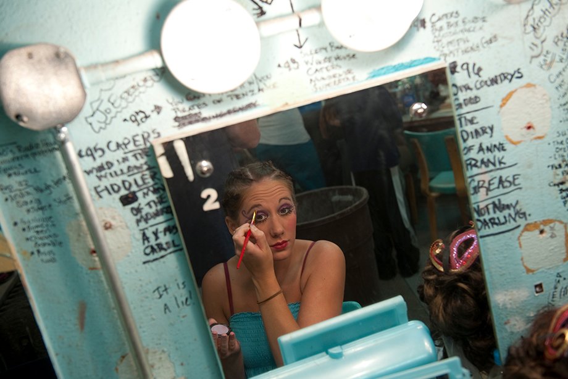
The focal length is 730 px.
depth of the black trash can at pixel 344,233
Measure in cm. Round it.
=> 439
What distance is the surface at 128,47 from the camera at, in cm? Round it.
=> 414
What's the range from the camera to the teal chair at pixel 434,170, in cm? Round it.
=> 445
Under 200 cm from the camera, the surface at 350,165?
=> No.
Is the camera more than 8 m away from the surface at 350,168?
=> No.
